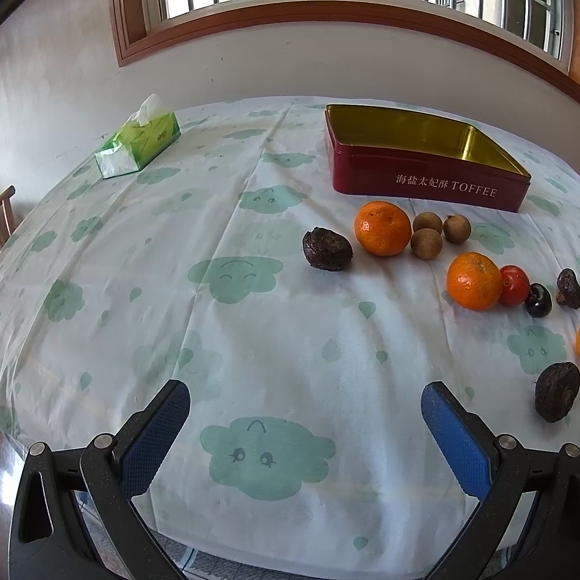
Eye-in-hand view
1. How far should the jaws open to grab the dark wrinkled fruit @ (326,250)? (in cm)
Approx. 4 cm
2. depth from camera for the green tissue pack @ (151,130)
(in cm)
Approx. 32 cm
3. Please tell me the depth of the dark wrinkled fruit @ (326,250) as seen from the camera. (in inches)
Approx. 7 in
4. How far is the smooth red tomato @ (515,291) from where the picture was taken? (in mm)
Approx. 154 mm
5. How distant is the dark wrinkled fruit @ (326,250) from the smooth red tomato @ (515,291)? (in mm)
Approx. 140 mm
